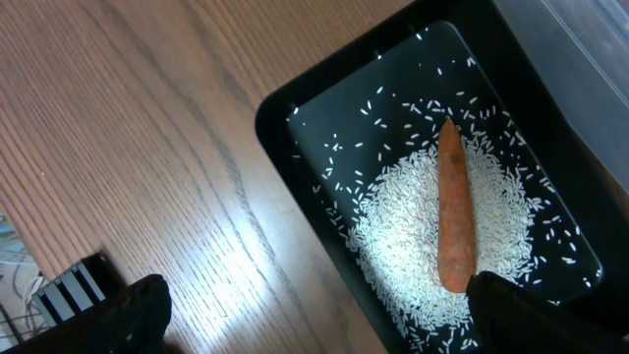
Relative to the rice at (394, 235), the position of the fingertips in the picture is lower.
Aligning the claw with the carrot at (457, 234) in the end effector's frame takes 0.10 metres to the right and 0.07 metres down.
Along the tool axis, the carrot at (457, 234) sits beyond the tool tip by 0.12 metres.
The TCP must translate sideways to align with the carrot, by 0.10 metres to the right.
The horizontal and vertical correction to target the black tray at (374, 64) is 0.05 metres to the right and 0.04 metres up.
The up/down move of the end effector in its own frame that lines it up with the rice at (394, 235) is 0.08 metres down.
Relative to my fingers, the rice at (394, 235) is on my right.
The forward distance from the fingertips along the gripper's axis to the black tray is 0.20 metres.
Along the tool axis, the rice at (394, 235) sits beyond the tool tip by 0.14 metres.
